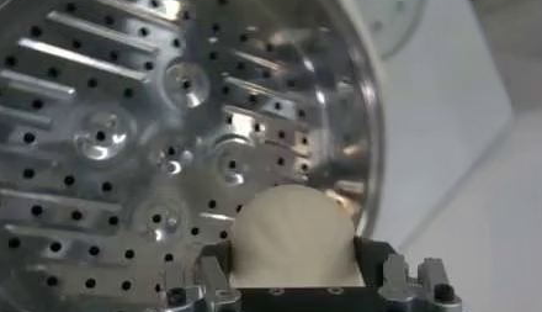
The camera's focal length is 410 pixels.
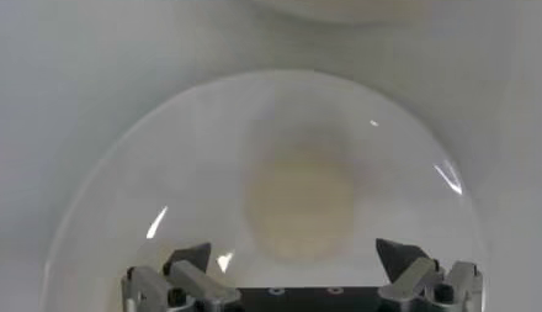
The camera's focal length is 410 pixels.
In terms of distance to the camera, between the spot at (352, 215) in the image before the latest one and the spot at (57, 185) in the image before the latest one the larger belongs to the spot at (352, 215) in the image before the latest one.
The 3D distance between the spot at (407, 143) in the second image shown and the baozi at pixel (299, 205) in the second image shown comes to 91 mm.
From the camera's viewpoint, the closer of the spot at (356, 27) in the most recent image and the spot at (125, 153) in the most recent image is the spot at (125, 153) in the most recent image.
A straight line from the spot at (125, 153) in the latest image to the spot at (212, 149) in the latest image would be 56 mm long.
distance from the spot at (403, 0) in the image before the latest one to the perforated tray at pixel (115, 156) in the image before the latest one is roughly 507 mm
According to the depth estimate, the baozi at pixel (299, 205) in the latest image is 295 mm from the camera.
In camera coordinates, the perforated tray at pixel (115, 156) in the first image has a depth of 291 mm.
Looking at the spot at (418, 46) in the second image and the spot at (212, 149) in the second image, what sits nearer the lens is the spot at (212, 149) in the second image.
